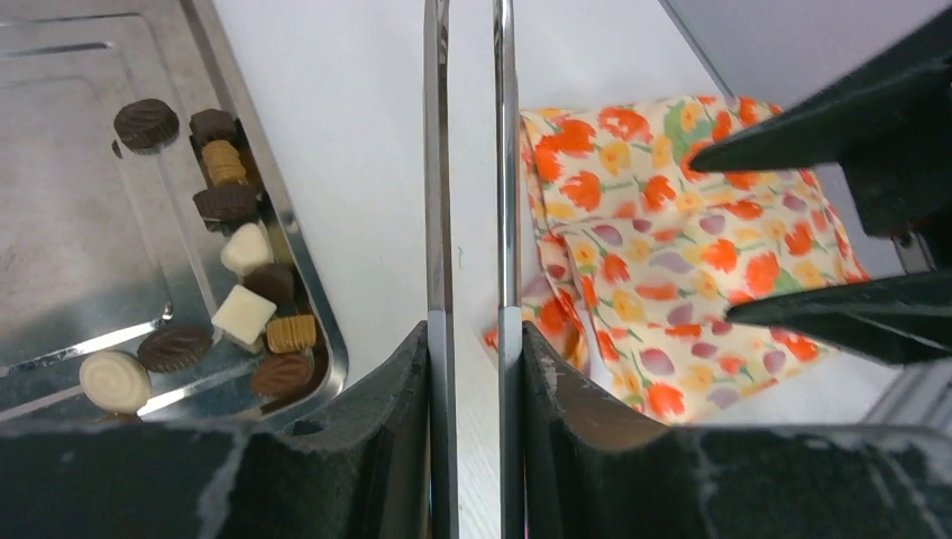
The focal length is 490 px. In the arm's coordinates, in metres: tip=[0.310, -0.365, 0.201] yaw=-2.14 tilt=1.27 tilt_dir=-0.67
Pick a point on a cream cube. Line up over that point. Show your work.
Cream cube: pixel (246, 311)
Going straight down, the gripper lands at: (477, 331)
Gap right in the picture: about -0.091 m
Gap up in the picture: about 0.046 m
Picture right, in the arm's axes = (cos(yaw), sin(yaw)) = (cos(-2.14), sin(-2.14)) = (-0.539, -0.842)
Picture up, in the arm's axes = (-sin(yaw), cos(yaw)) = (0.842, -0.539)
Move = gap right * picture right + gap up * picture up = -0.091 * (-0.539, -0.842) + 0.046 * (0.842, -0.539) = (0.088, 0.052) m
New position = tip + move = (0.310, -0.365) + (0.088, 0.052) = (0.398, -0.313) m
Distance to move = sqrt(0.088^2 + 0.052^2) = 0.102 m
Lined up before moving (within 0.02 m)? 0.102 >= 0.02, so no
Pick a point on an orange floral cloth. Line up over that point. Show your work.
Orange floral cloth: pixel (669, 241)
Going straight down, the gripper lands at: (477, 331)
Gap right in the picture: about 0.226 m
Gap up in the picture: about 0.137 m
Picture right, in the arm's axes = (cos(yaw), sin(yaw)) = (cos(-2.14), sin(-2.14)) = (-0.539, -0.842)
Picture up, in the arm's axes = (-sin(yaw), cos(yaw)) = (0.842, -0.539)
Move = gap right * picture right + gap up * picture up = 0.226 * (-0.539, -0.842) + 0.137 * (0.842, -0.539) = (-0.006, -0.264) m
New position = tip + move = (0.310, -0.365) + (-0.006, -0.264) = (0.304, -0.629) m
Distance to move = sqrt((-0.006)^2 + (-0.264)^2) = 0.264 m
Lined up before moving (within 0.02 m)? 0.264 >= 0.02, so no
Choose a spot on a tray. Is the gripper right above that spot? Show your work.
Tray: pixel (113, 272)
Going straight down, the gripper lands at: (477, 331)
Gap right in the picture: about -0.169 m
Gap up in the picture: about 0.068 m
Picture right, in the arm's axes = (cos(yaw), sin(yaw)) = (cos(-2.14), sin(-2.14)) = (-0.539, -0.842)
Picture up, in the arm's axes = (-sin(yaw), cos(yaw)) = (0.842, -0.539)
Move = gap right * picture right + gap up * picture up = -0.169 * (-0.539, -0.842) + 0.068 * (0.842, -0.539) = (0.148, 0.106) m
New position = tip + move = (0.310, -0.365) + (0.148, 0.106) = (0.458, -0.259) m
Distance to move = sqrt(0.148^2 + 0.106^2) = 0.182 m
Lined up (within 0.02 m)? 0.182 >= 0.02, so no
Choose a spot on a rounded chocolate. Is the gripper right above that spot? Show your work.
Rounded chocolate: pixel (173, 348)
Going straight down, the gripper lands at: (477, 331)
Gap right in the picture: about -0.126 m
Gap up in the picture: about 0.023 m, ignoring height (the point only appears below the landing spot because of the viewpoint)
Picture right, in the arm's axes = (cos(yaw), sin(yaw)) = (cos(-2.14), sin(-2.14)) = (-0.539, -0.842)
Picture up, in the arm's axes = (-sin(yaw), cos(yaw)) = (0.842, -0.539)
Move = gap right * picture right + gap up * picture up = -0.126 * (-0.539, -0.842) + 0.023 * (0.842, -0.539) = (0.087, 0.094) m
New position = tip + move = (0.310, -0.365) + (0.087, 0.094) = (0.397, -0.271) m
Distance to move = sqrt(0.087^2 + 0.094^2) = 0.128 m
Lined up (within 0.02 m)? 0.128 >= 0.02, so no
